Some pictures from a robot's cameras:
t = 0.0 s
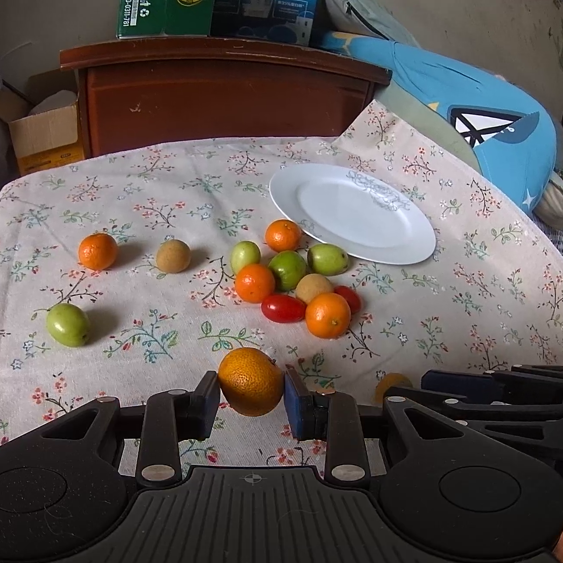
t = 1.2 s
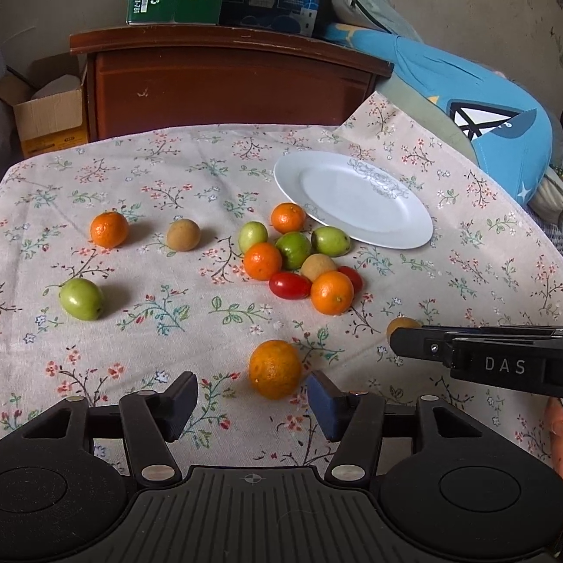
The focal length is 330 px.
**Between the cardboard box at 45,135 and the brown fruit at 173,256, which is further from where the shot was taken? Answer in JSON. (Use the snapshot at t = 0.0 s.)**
{"value": "cardboard box"}

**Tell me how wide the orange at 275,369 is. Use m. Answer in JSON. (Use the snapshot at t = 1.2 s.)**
{"value_m": 0.032}

